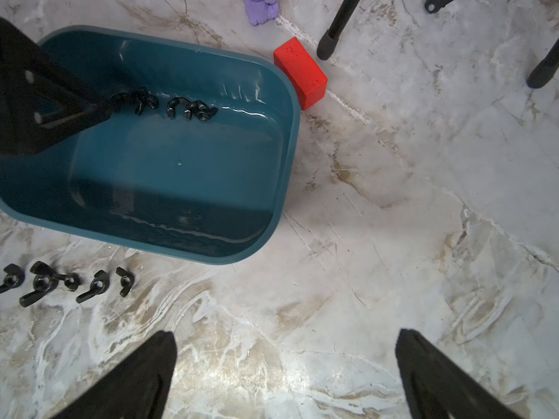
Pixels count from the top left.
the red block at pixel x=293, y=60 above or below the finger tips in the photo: above
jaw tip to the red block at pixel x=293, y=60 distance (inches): 9.4
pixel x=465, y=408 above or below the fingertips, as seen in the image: below
